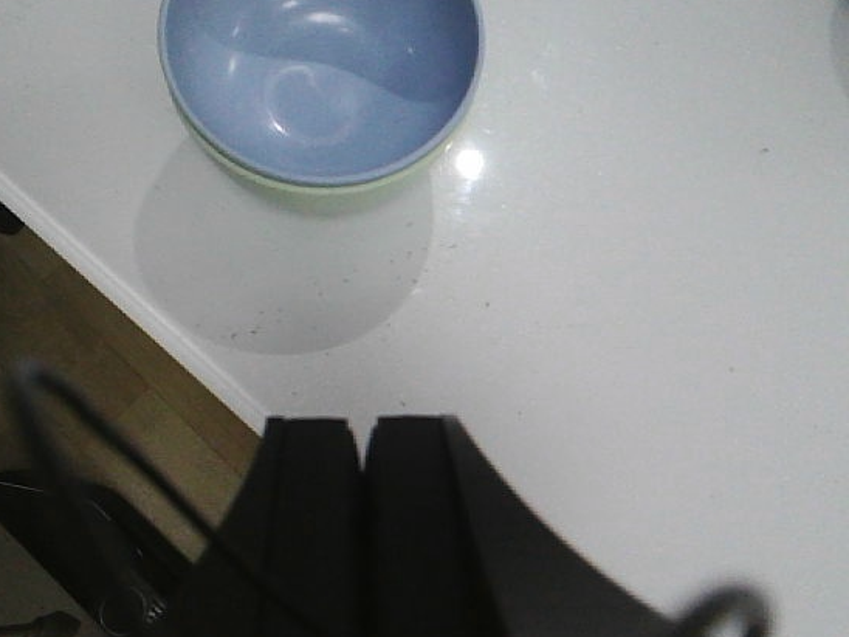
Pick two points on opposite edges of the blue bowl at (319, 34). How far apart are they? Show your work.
Physical span ≈ 13.3 cm
Edges: (160, 51), (481, 51)
Span in pixels = 481 - 160 = 321 px
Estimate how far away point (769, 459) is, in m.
0.326
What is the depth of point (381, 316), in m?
0.347
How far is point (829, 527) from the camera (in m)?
0.315
